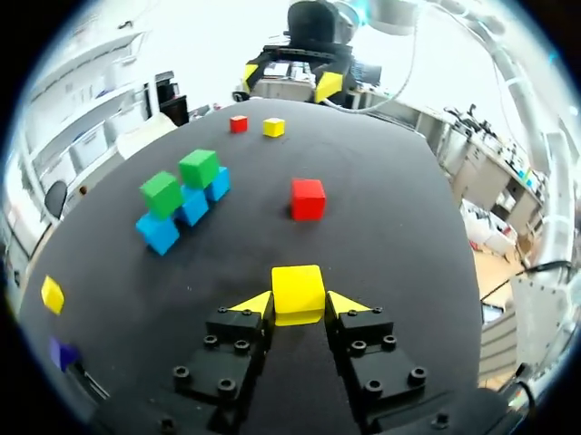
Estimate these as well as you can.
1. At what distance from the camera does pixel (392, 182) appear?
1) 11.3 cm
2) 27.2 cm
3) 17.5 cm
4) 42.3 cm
2
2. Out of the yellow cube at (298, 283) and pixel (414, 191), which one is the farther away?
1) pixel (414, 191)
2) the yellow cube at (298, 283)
1
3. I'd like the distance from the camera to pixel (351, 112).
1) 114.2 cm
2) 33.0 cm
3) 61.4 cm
2
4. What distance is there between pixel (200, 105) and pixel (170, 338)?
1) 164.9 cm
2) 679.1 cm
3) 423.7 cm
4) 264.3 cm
4
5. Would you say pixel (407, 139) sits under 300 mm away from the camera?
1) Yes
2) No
2
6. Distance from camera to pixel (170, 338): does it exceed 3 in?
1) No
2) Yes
2
